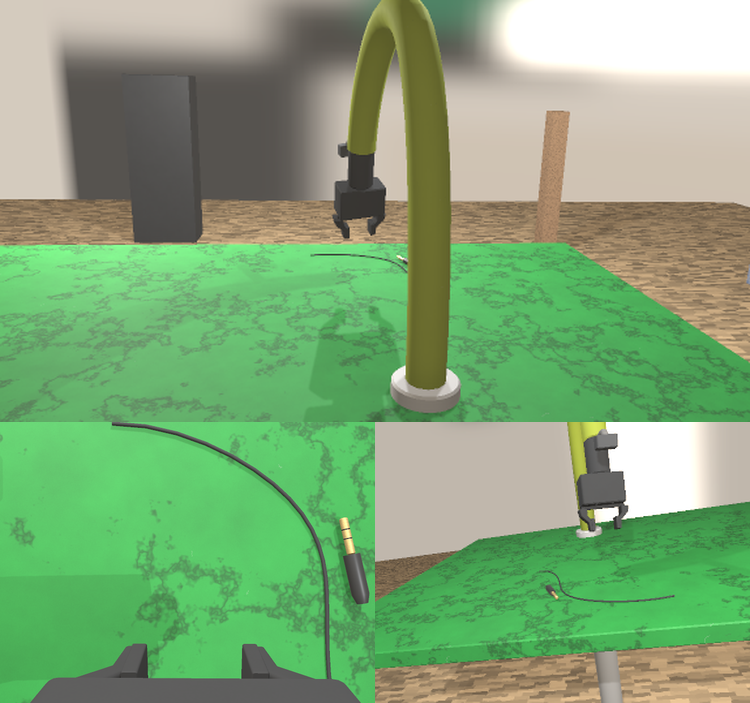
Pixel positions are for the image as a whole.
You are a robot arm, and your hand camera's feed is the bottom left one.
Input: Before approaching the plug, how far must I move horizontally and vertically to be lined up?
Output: 12.4 cm to the right and 2.8 cm up to line up with the plug.
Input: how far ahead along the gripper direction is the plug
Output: It's 10.4 cm.
